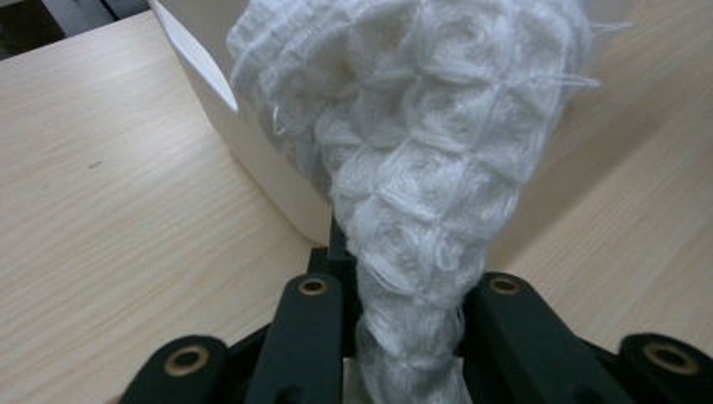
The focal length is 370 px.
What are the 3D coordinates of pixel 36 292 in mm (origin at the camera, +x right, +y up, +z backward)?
(-178, -50, -201)

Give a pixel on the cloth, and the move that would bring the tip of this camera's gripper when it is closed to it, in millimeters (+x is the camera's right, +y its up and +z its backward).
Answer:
[421,169], offset (2, 13, 47)

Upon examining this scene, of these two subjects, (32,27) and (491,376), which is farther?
(32,27)

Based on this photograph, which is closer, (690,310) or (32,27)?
(690,310)

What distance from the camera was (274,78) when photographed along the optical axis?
0.234 feet

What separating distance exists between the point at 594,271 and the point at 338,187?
0.182 meters

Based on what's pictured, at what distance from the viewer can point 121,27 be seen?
14.83 inches

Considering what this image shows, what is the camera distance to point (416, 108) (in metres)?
0.066

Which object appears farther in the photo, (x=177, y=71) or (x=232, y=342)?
(x=177, y=71)

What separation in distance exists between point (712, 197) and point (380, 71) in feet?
0.861

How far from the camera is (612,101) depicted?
275 millimetres

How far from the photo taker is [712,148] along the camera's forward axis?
0.243 metres

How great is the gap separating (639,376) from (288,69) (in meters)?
0.078

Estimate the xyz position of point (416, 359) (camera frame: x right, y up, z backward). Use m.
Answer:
(0.012, -0.030, -0.071)

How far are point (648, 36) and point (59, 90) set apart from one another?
0.522 metres

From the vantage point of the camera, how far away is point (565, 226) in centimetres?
21.2

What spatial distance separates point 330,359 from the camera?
0.180 ft

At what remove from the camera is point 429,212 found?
65mm
